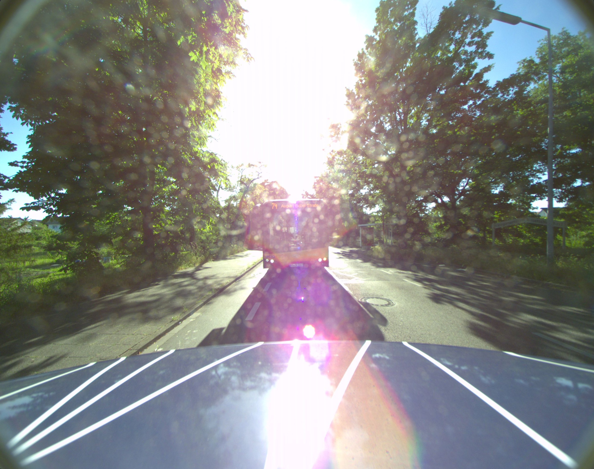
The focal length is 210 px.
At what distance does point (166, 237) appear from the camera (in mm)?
9349

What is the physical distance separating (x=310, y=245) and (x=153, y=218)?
28.0 feet

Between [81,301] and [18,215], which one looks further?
[18,215]

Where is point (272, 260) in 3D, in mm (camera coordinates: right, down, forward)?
(-952, 880, 7698)

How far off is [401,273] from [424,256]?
3.46 meters

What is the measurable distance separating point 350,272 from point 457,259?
15.7 ft

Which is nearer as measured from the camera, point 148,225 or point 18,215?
point 18,215

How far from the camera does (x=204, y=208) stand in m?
9.12

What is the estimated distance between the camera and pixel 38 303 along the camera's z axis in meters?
4.46

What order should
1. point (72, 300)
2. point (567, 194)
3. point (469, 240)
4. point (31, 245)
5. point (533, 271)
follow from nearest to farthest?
point (72, 300) → point (533, 271) → point (31, 245) → point (567, 194) → point (469, 240)

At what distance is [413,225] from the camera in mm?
31777

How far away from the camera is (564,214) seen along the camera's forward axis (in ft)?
52.1

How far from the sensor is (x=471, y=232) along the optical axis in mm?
20289

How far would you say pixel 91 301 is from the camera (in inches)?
201

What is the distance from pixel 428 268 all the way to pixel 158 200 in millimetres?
14377

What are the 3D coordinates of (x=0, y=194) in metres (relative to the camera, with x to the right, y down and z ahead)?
(-6.53, -0.93, 4.58)

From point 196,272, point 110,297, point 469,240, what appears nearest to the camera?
point 110,297

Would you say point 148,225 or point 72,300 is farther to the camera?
point 148,225

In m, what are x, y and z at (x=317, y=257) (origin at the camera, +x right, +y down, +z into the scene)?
(0.72, 0.77, 8.04)

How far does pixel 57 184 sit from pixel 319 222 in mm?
8769

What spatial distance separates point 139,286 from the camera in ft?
21.4

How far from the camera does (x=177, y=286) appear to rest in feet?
21.8

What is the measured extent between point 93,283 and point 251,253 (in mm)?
12115
